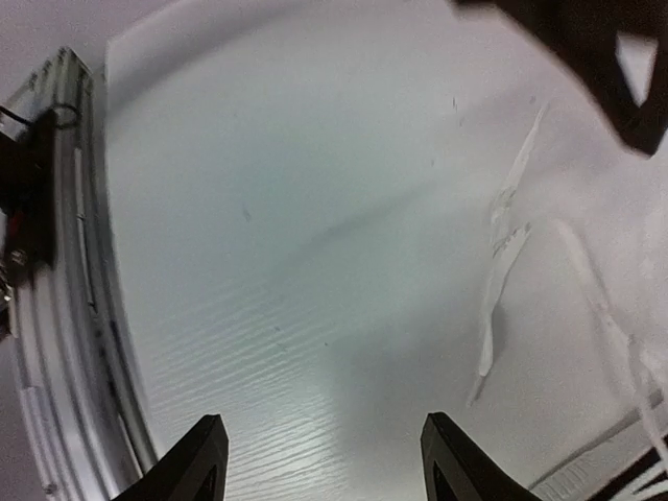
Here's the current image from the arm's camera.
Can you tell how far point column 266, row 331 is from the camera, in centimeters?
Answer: 20 cm.
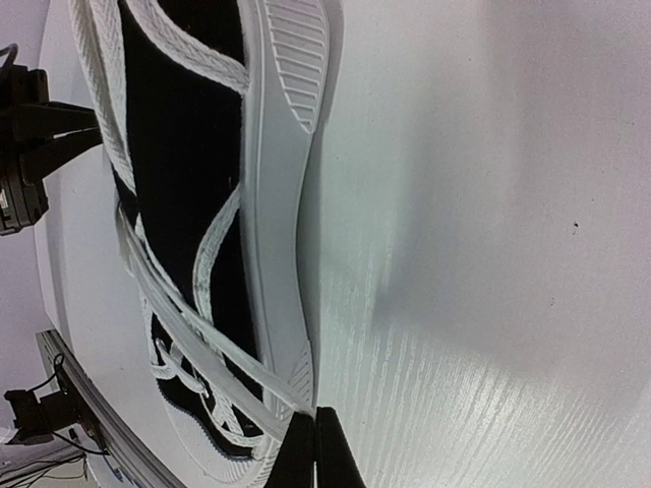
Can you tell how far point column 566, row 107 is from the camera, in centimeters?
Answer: 8 cm.
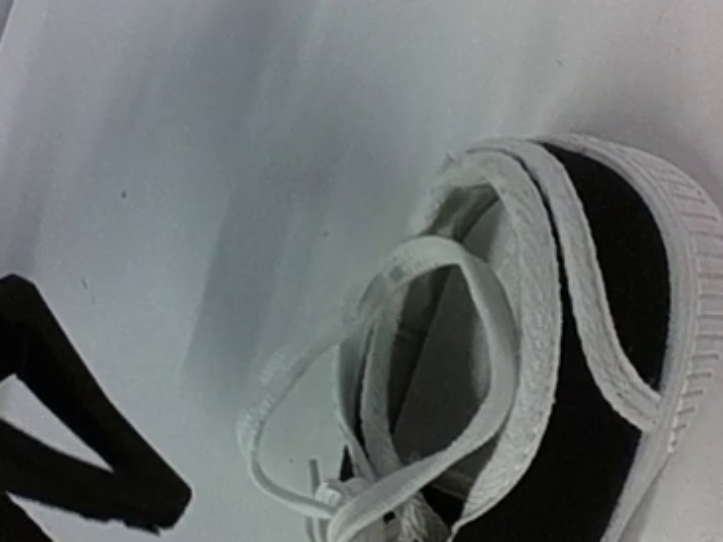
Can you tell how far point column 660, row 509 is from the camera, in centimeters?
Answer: 17 cm.
